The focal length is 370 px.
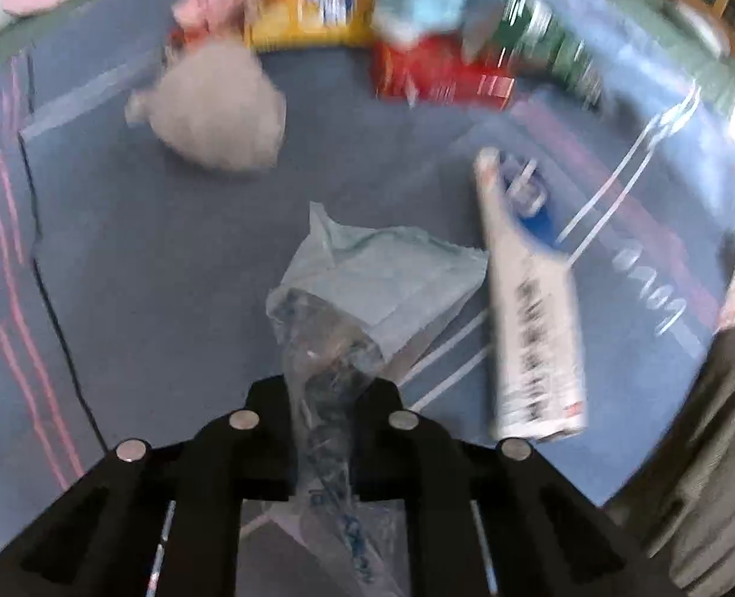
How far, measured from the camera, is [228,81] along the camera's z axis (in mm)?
148

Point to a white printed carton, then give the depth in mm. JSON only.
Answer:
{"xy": [533, 318], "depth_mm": 154}

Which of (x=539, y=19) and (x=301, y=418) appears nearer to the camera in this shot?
(x=301, y=418)

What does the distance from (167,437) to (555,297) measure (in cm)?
19.0

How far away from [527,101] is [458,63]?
0.214 feet

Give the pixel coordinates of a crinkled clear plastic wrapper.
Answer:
[330,354]

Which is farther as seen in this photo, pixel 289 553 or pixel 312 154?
pixel 312 154

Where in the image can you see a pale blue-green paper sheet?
(384, 276)

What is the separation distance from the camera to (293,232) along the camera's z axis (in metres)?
0.18

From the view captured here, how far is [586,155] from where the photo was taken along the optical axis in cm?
21.6

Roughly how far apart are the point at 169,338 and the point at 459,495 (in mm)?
146

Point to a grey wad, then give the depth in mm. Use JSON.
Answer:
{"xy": [217, 116], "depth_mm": 149}

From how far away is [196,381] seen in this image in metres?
0.15

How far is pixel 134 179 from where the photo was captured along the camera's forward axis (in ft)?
0.59

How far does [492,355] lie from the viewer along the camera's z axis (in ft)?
0.55

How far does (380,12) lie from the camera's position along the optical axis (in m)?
0.20

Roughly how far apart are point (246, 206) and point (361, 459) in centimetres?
14.8

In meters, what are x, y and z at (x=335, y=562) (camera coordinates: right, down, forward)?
(-0.009, 0.117, 0.130)

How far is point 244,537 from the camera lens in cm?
13.0

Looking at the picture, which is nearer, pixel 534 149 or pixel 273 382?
pixel 273 382

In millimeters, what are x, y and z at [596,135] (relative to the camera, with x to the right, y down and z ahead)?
(185, -119, 225)
